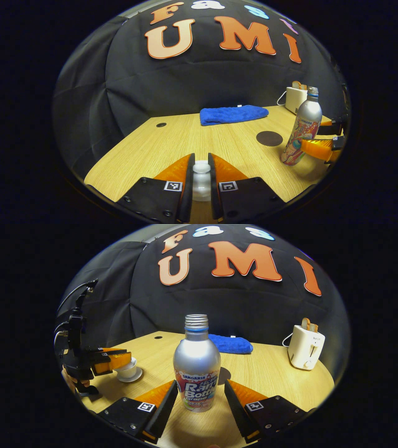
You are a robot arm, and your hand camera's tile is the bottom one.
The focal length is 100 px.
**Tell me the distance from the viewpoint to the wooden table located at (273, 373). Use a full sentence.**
Along the camera's viewing axis, the wooden table located at (273, 373) is 22.5 cm out.

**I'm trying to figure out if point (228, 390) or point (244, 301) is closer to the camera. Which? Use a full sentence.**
Of point (228, 390) and point (244, 301), the lower depth value goes to point (228, 390).

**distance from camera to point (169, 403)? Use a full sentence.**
The camera sees point (169, 403) at a depth of 9.2 cm.

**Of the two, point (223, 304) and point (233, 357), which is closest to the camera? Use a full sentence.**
Between point (223, 304) and point (233, 357), the one closer to the camera is point (233, 357).

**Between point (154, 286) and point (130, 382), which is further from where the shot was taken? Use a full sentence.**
Given point (130, 382) and point (154, 286), the farther one from the lens is point (154, 286).

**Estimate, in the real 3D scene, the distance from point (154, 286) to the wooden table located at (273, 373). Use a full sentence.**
Between point (154, 286) and the wooden table located at (273, 373), the distance is 82.9 cm.

